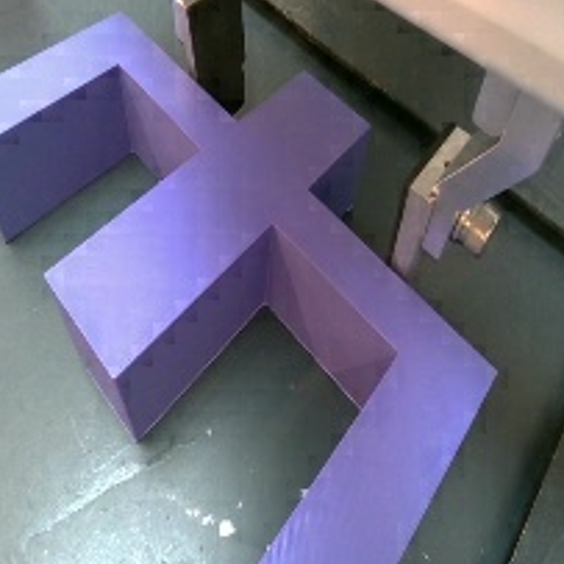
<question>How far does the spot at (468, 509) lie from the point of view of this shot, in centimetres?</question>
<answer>About 12.3 cm from the camera.</answer>
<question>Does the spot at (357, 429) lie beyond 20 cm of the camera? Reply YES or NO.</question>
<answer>NO</answer>
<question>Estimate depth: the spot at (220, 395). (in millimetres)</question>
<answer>Looks like 130 mm.</answer>
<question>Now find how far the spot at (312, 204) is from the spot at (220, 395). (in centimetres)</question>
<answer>Roughly 5.1 cm in a straight line.</answer>
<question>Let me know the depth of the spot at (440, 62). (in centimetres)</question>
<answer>Its depth is about 17.9 cm.</answer>
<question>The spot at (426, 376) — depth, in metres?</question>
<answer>The depth is 0.105 m.</answer>
